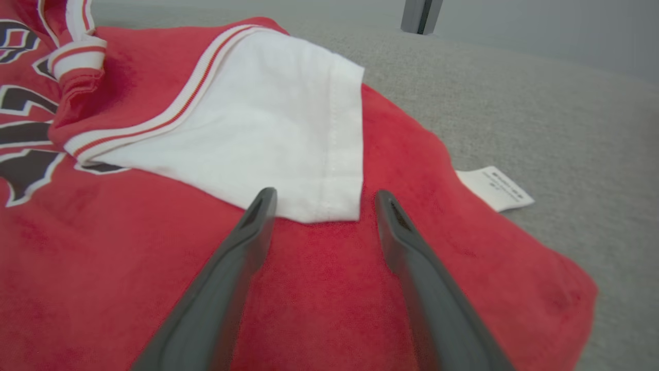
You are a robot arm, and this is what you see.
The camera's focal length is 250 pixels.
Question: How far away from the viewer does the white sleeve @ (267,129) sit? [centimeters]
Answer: 11.9 cm

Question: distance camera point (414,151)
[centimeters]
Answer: 11.2 cm

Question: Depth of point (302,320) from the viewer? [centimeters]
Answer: 8.4 cm

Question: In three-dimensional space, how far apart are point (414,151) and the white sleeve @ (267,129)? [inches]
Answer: 2.7 in

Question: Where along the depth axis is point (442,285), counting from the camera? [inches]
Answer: 2.6 in

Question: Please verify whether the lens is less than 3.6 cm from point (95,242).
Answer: No

